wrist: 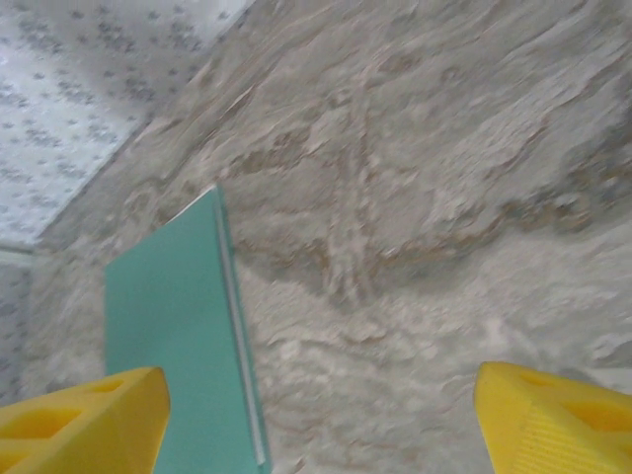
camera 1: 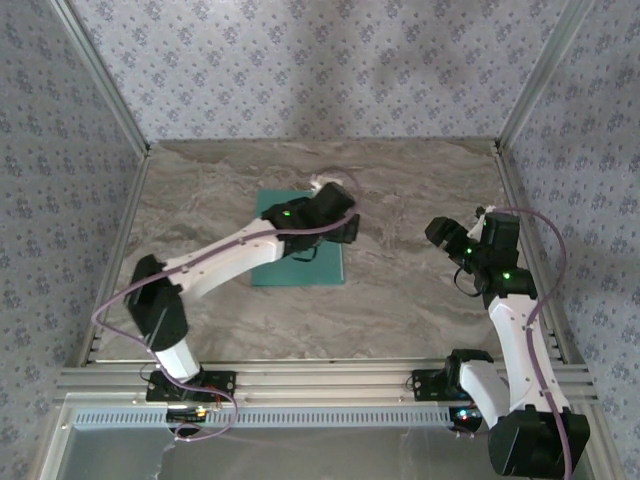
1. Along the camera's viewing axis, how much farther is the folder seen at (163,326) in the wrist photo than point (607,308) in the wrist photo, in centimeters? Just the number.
25.3
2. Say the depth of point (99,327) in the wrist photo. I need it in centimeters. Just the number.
56.5
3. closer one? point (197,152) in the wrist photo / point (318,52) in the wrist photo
point (318,52) in the wrist photo
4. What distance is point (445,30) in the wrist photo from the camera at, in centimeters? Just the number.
30.6
